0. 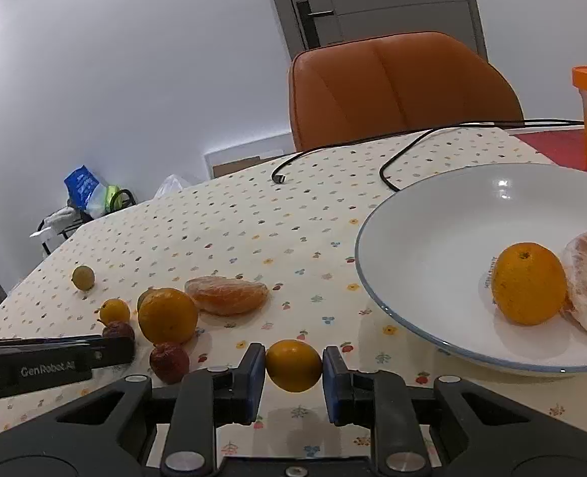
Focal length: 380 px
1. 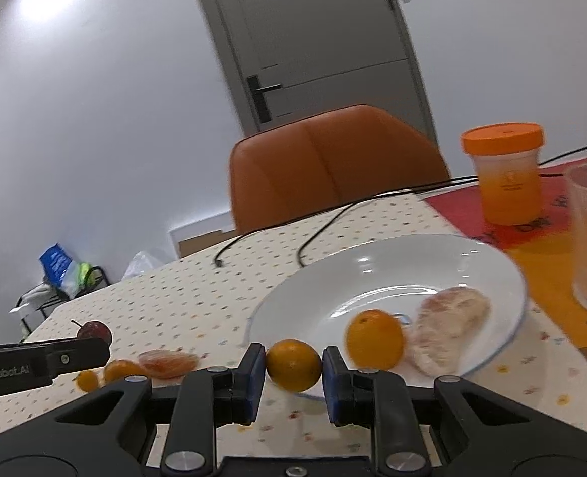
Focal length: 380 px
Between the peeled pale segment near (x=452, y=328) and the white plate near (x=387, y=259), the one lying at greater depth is the white plate.
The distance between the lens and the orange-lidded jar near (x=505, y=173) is 36.0 centimetres.
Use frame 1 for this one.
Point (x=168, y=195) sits 179.8 centimetres from the camera.
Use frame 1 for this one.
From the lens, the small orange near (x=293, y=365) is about 12.2 centimetres away.
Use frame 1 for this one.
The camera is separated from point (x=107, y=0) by 145.8 centimetres.
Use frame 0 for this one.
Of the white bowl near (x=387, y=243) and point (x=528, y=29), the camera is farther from point (x=528, y=29).
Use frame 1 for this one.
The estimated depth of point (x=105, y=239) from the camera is 185.7 centimetres.
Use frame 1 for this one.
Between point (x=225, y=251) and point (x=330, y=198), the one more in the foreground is point (x=225, y=251).
